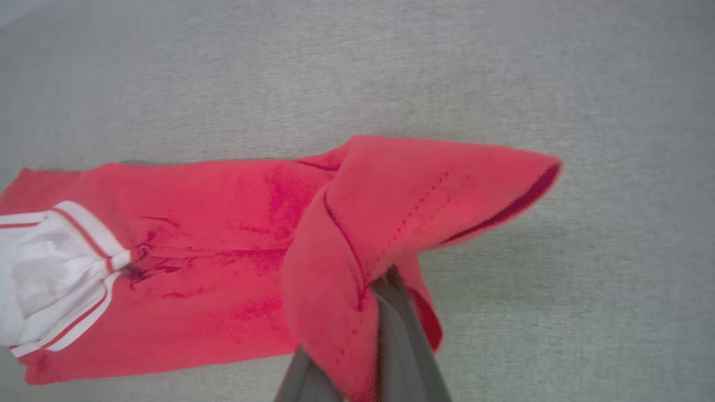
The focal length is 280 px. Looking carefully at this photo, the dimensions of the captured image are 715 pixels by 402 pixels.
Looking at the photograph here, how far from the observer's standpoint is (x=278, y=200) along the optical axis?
0.17 m

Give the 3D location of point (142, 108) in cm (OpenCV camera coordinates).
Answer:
(-17.9, -7.9, 22.8)

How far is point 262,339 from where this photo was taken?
17.7cm

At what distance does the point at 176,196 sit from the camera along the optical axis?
183 millimetres

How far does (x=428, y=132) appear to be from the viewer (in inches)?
6.81

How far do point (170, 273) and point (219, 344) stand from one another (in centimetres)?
5.8

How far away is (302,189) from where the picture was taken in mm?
166

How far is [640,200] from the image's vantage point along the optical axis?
14.5 centimetres

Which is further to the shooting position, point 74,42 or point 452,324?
point 74,42

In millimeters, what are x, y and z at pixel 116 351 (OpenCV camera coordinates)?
(-174, 110, 195)

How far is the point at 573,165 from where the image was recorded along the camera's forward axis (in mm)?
154

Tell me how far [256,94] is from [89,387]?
0.29 metres

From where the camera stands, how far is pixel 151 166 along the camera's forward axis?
0.20 metres

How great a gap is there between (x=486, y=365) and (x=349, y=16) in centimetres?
24.4

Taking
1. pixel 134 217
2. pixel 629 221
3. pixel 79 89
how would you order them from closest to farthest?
1. pixel 629 221
2. pixel 134 217
3. pixel 79 89

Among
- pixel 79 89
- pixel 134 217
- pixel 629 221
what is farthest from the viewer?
pixel 79 89

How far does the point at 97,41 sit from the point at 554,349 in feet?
1.50

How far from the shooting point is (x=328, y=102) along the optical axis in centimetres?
18.9

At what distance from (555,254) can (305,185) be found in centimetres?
14.8

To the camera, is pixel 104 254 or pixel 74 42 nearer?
pixel 104 254

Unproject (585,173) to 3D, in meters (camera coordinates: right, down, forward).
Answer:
(0.130, -0.015, 0.152)

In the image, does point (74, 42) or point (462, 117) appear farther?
point (74, 42)

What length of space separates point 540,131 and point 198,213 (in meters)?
0.22
